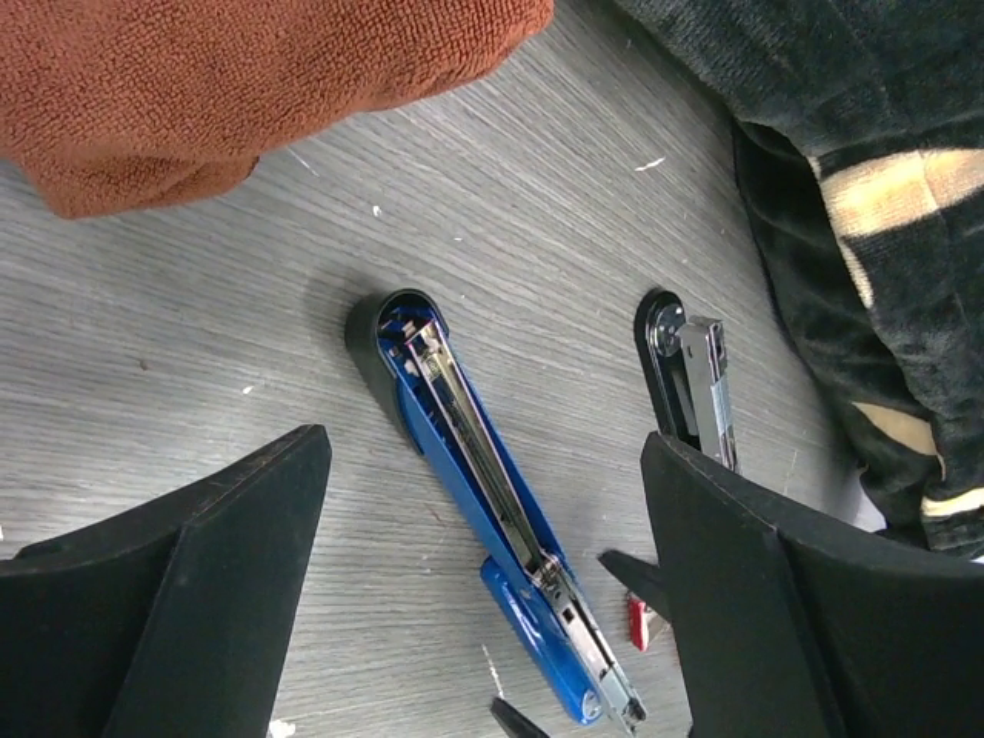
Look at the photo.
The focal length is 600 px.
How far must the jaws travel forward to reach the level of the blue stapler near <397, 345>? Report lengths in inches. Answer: 1.8 inches
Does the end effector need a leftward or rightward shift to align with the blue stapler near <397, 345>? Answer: Left
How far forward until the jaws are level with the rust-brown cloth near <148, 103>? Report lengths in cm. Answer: 2.5 centimeters
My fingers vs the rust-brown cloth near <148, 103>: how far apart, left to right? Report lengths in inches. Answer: Left 2.4 inches
